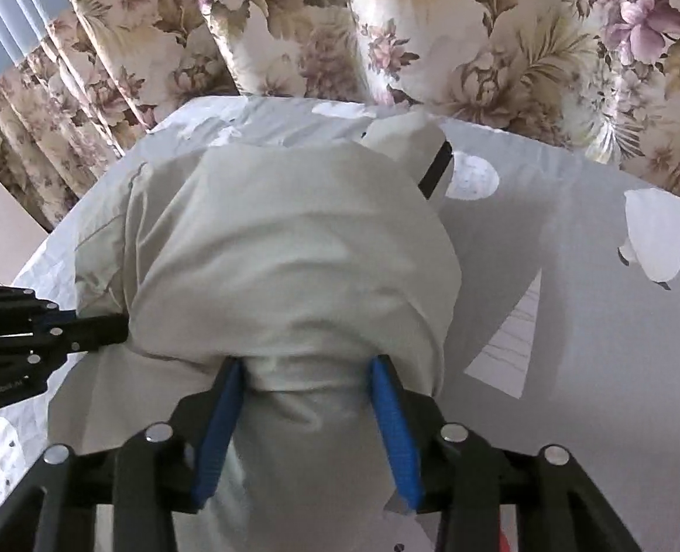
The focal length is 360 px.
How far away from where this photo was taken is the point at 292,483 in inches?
4.15

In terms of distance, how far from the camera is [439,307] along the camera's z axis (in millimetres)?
143

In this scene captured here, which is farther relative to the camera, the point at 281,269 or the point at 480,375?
the point at 480,375

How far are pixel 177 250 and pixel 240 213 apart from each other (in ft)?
0.106

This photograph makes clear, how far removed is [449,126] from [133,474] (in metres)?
0.331

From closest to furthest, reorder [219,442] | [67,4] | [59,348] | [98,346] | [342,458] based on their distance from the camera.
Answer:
1. [219,442]
2. [342,458]
3. [59,348]
4. [98,346]
5. [67,4]

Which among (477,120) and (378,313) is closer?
(378,313)

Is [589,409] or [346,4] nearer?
[589,409]

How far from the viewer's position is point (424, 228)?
0.490ft

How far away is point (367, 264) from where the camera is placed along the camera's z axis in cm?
13.0

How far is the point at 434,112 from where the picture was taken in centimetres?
32.6

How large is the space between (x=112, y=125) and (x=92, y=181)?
74.3 cm

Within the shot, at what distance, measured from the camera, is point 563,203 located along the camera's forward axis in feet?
0.749

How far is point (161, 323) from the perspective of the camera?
0.141 metres

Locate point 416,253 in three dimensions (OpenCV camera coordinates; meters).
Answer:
(0.030, -0.009, 0.142)

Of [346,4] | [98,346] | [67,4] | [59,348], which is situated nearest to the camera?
[59,348]

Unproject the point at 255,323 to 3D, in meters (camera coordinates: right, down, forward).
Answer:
(-0.030, 0.017, 0.125)

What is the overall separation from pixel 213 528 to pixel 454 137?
0.318 m

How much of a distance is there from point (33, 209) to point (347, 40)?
1434 mm

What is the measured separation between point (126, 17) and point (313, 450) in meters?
0.557

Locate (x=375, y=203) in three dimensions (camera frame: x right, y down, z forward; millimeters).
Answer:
(14, -29, 141)

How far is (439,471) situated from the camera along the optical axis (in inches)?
2.80

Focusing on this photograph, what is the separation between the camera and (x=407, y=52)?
278 millimetres
